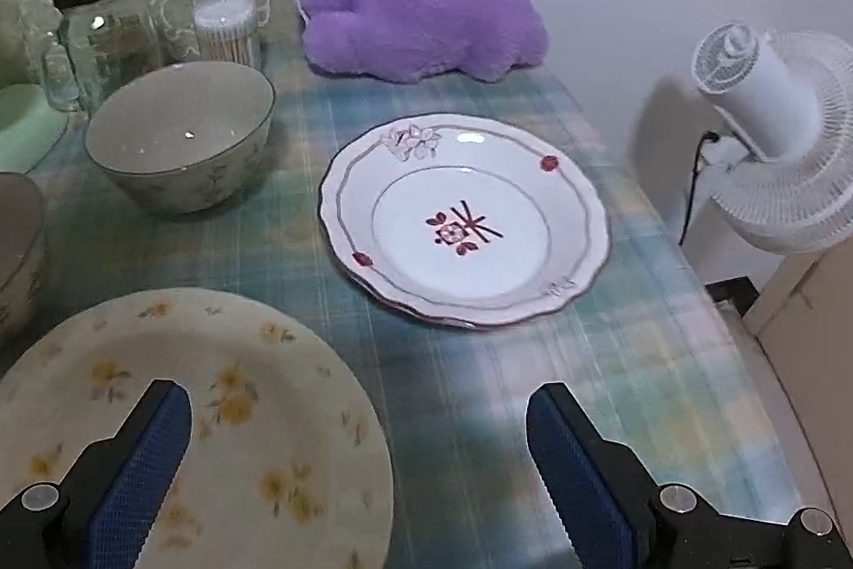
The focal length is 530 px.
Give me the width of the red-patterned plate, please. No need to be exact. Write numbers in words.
Seven inches
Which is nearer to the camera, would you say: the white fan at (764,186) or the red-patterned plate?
The red-patterned plate
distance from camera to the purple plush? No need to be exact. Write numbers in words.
Sixteen inches
